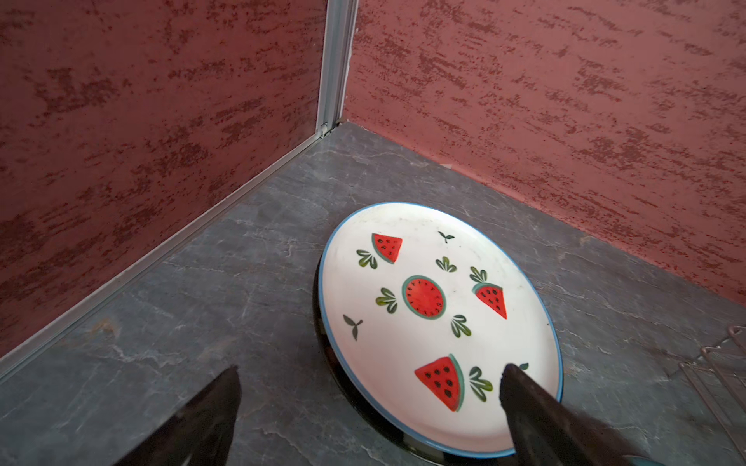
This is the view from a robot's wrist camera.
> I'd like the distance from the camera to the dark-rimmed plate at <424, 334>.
About 20.2 centimeters
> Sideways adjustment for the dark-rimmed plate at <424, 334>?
Right by 4.3 centimeters
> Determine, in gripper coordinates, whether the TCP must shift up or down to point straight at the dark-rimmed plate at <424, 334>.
Down
